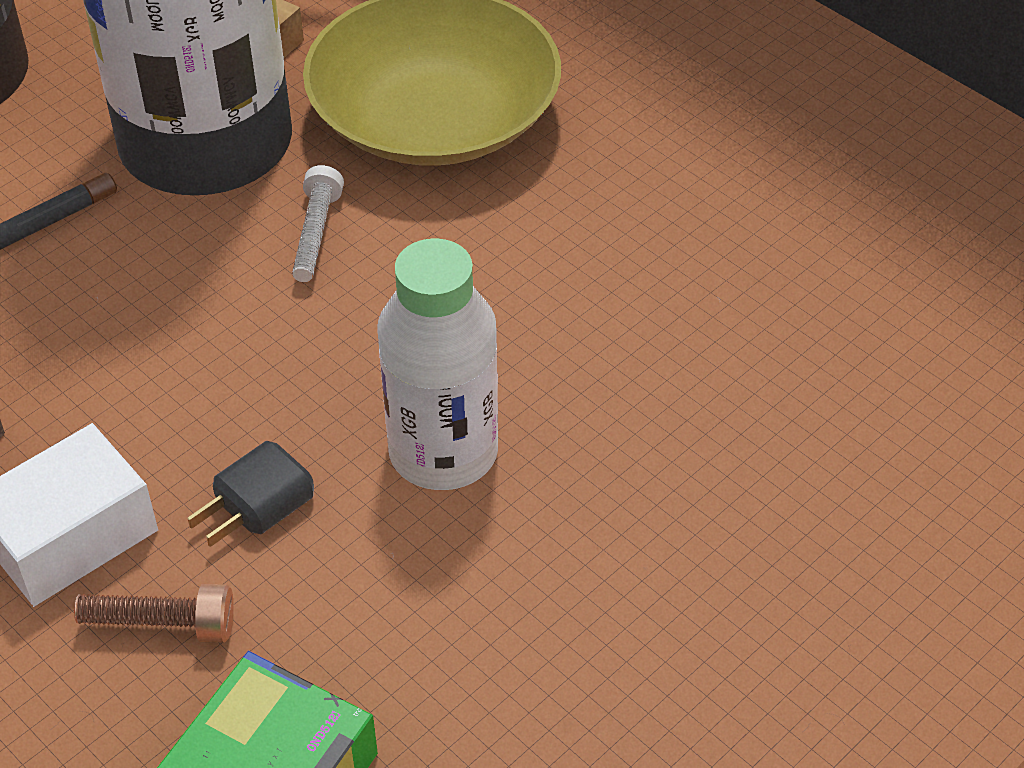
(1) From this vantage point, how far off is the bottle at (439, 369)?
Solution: 71.5 cm
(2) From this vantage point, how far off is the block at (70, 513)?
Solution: 72.6 cm
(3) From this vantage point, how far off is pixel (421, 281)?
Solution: 69.9 cm
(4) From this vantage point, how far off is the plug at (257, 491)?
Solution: 75.3 cm
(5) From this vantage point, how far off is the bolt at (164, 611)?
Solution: 71.7 cm
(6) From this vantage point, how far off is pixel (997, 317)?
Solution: 83.7 cm
